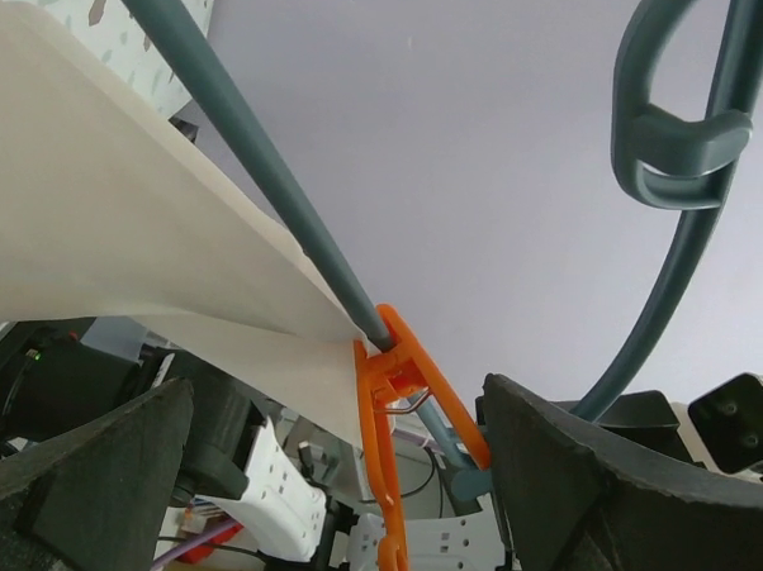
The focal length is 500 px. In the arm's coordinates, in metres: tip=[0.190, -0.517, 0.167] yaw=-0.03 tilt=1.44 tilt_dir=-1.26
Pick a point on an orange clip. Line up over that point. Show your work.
Orange clip: at (401, 371)
Spot straight below the gripper: (326, 376)
Error right in the image ≈ 0.017 m
Error up in the image ≈ 0.012 m
Image right, in the arm's axes = (cos(yaw), sin(yaw)) = (cos(-0.03), sin(-0.03)) = (1.000, -0.030)
Image up, in the arm's axes = (-sin(yaw), cos(yaw)) = (0.030, 1.000)
Move = error right × image right + error up × image up = 0.017 × (1.000, -0.030) + 0.012 × (0.030, 1.000) = (0.017, 0.011) m
Target = tip + move = (0.190, -0.517) + (0.017, 0.011) = (0.207, -0.506) m
Distance to move = √(0.017² + 0.011²) = 0.02025 m
Already lined up (within 0.02 m)? 0.02025 ≥ 0.02, so no
